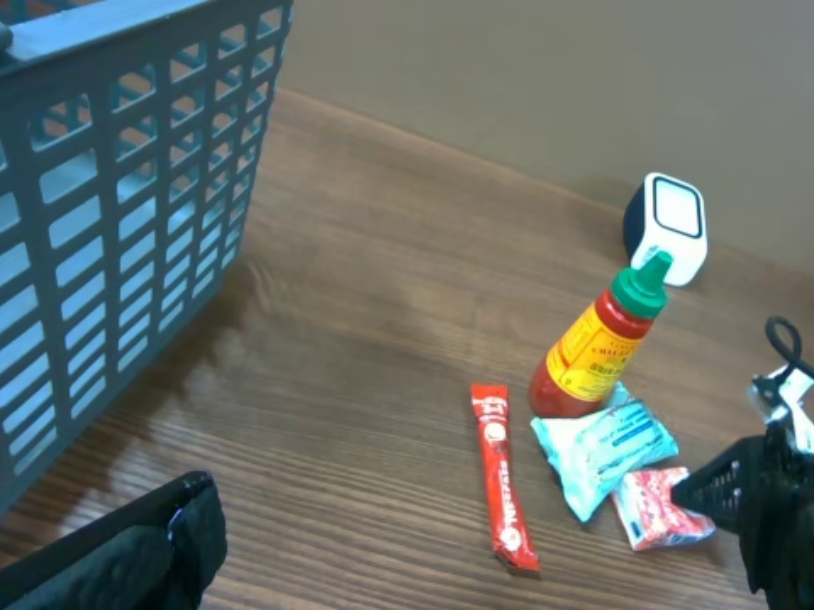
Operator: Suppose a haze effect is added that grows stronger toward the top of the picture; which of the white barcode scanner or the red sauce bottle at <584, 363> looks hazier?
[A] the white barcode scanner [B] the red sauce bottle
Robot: [A] the white barcode scanner
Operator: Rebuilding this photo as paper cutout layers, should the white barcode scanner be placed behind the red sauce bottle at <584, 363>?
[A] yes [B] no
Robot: [A] yes
